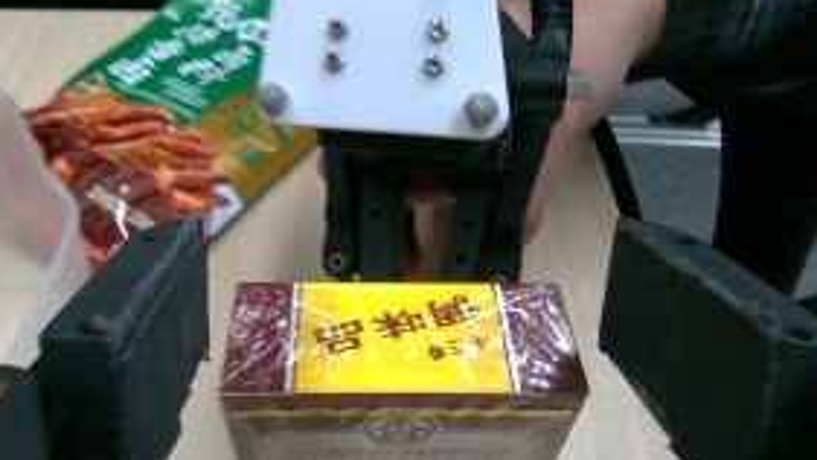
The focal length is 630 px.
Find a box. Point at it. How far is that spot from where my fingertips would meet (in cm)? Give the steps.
Where the fingertips would meet: at (405, 263), depth ≈ 11.4 cm
Box: at (405, 388), depth ≈ 8.4 cm
Ahead = object depth - fingertip depth = 8.4 - 11.4 = -3.0 cm
Right of the fingertips ≈ -0.2 cm
Down from the fingertips ≈ 1.5 cm
Distance = √(ahead² + right² + down²) = √((-3.0)² + (-0.2)² + 1.5²) = 3.4 cm
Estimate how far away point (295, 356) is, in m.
0.09
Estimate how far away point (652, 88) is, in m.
1.44
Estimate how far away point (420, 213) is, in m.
0.22
